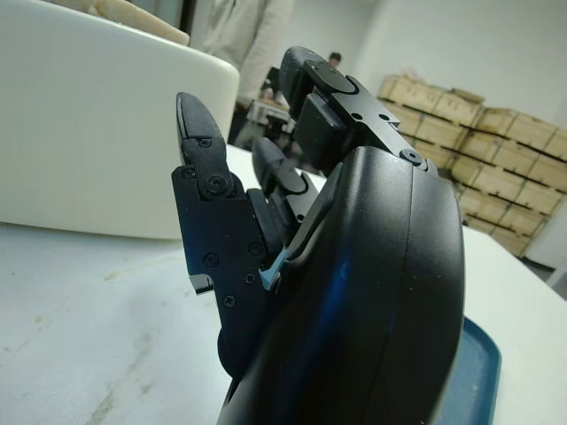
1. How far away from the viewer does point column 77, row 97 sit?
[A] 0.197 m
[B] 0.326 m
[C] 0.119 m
A
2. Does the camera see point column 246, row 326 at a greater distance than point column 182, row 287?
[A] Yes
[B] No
B
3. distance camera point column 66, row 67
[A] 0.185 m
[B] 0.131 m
A
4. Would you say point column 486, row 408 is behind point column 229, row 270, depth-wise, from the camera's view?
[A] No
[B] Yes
B
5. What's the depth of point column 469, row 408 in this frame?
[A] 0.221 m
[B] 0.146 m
A
